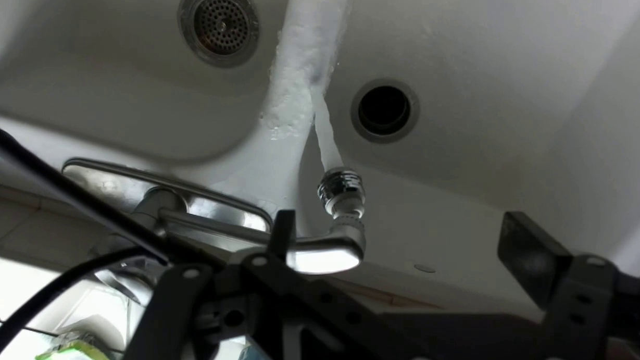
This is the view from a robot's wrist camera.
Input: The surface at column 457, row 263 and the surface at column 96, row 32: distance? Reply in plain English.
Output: The distance separating the surface at column 457, row 263 and the surface at column 96, row 32 is roughly 61.8 centimetres.
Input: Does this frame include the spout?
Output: yes
